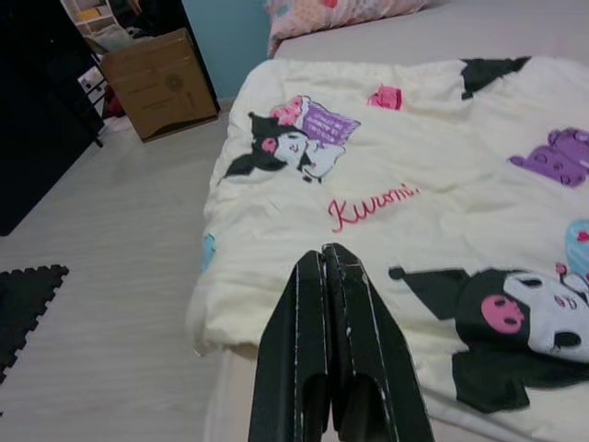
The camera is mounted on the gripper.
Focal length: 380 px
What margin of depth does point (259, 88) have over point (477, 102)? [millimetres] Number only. 163
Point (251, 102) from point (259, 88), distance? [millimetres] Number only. 40
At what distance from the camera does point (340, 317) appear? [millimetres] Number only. 77
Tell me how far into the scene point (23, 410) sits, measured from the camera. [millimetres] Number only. 888
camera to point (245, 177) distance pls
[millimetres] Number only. 617
